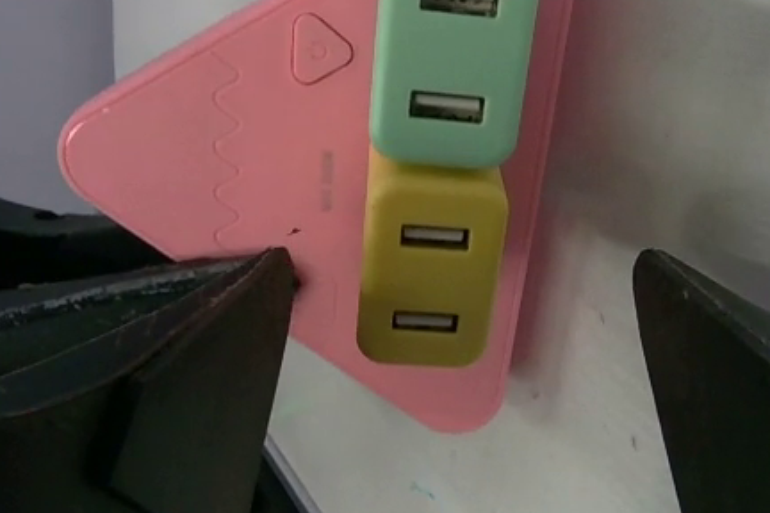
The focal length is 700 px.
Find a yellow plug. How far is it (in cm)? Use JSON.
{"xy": [432, 269], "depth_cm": 13.0}
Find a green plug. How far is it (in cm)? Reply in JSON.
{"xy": [451, 57], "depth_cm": 11.7}
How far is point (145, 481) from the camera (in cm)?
8.4
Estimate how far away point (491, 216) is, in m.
0.127
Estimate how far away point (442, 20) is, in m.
0.115
